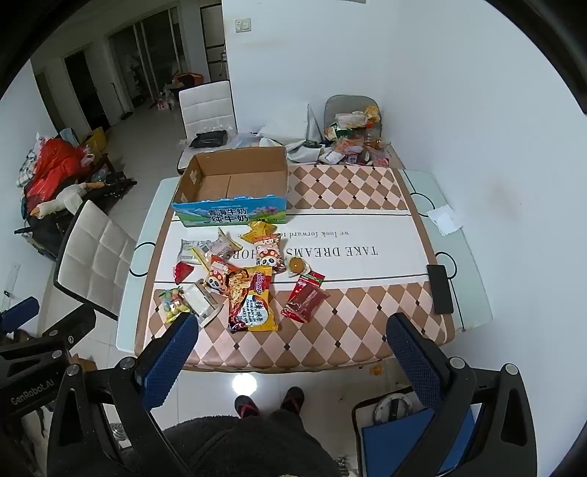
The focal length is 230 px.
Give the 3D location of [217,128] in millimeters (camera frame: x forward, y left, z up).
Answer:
(1501, 576, 926)

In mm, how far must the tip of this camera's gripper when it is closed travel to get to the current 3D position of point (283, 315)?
349

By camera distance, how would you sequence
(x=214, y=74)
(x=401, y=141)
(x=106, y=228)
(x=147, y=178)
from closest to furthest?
(x=106, y=228)
(x=401, y=141)
(x=147, y=178)
(x=214, y=74)

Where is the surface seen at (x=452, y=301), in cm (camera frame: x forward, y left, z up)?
(48.4, -43.0, -13.7)

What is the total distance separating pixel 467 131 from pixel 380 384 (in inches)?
47.98

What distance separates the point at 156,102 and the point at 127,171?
7.025ft

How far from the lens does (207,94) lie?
126.9 centimetres

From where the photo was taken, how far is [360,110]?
1236 millimetres

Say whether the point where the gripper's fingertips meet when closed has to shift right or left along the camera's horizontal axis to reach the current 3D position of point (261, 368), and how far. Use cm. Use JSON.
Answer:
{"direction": "left", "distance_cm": 6.2}

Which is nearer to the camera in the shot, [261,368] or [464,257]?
[261,368]

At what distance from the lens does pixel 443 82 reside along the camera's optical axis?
533mm

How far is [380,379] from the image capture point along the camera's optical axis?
100.9cm

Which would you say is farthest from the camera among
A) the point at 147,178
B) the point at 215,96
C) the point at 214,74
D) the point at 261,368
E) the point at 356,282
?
the point at 214,74

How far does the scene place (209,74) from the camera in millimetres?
2820

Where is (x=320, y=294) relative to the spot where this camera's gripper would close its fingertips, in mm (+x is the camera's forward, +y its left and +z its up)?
(359, -61, -62)

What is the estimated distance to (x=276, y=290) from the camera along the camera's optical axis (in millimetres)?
490

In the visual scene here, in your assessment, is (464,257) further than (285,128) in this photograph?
No

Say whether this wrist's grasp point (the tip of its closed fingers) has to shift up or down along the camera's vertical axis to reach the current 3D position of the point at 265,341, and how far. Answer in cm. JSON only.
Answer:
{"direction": "down", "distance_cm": 15.1}

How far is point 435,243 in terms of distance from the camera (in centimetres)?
58.0

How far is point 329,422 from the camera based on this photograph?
898 millimetres

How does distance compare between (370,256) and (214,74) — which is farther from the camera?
(214,74)

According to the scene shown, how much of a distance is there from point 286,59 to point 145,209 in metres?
1.829

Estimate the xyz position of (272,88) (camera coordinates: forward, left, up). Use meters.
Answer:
(1.134, 0.122, 0.986)

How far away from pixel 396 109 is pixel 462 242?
0.867m

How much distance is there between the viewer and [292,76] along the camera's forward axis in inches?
42.16

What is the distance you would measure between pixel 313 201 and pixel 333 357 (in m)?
0.416

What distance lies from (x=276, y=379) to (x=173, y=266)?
0.848 meters
